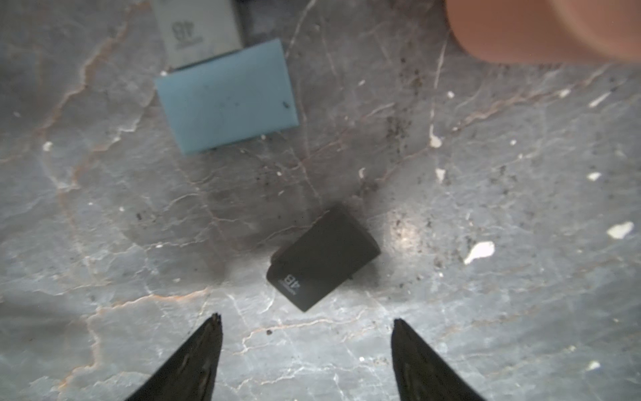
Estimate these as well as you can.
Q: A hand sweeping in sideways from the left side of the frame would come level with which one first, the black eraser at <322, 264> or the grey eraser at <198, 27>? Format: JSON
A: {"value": "the grey eraser"}
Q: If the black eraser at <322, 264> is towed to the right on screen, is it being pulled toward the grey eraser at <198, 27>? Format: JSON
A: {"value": "no"}
